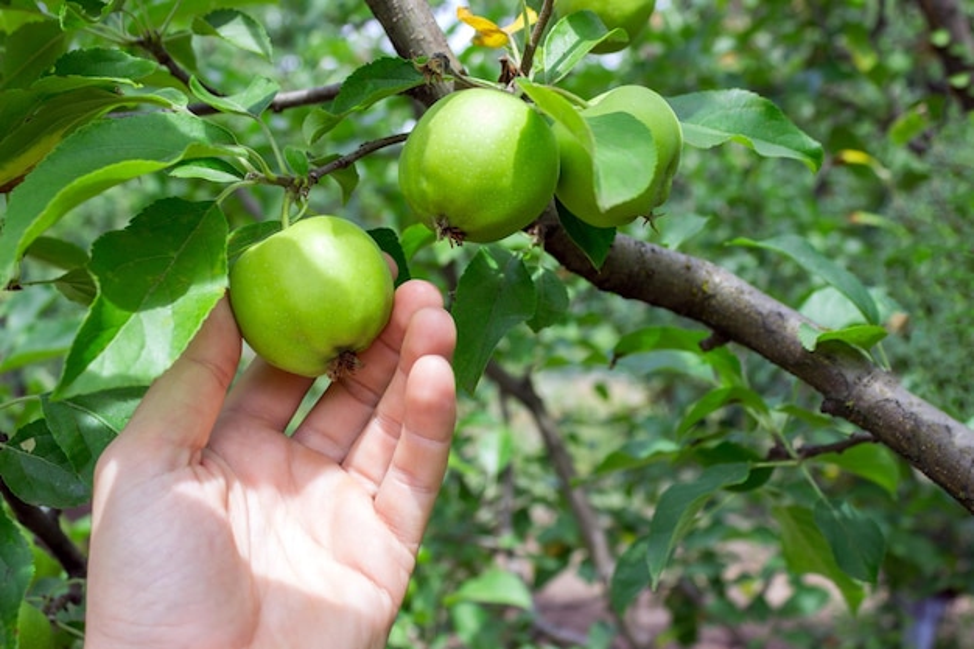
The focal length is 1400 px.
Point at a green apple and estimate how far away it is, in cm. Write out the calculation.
Position in the image: (479, 165)
Edges: (406, 199), (551, 133)
Apparent size = √((551 − 406)² + (199 − 133)²) = 159 px
Physical size ≈ 5.4 cm
Depth = focal length × physical size / apparent size = 1400 × 5.4 / 159 = 47.5 cm
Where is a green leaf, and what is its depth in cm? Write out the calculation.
Position in the image: (148, 296)
Edges: (66, 397), (207, 203)
Apparent size = √((207 − 66)² + (397 − 203)²) = 240 px
Physical size ≈ 7.8 cm
Depth = focal length × physical size / apparent size = 1400 × 7.8 / 240 = 45.5 cm
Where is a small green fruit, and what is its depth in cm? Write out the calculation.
Position in the image: (311, 296)
Edges: (243, 336), (381, 254)
Apparent size = √((381 − 243)² + (336 − 254)²) = 161 px
Physical size ≈ 5.6 cm
Depth = focal length × physical size / apparent size = 1400 × 5.6 / 161 = 48.7 cm
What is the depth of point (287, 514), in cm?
55.8
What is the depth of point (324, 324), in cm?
48.3
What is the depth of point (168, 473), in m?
0.51
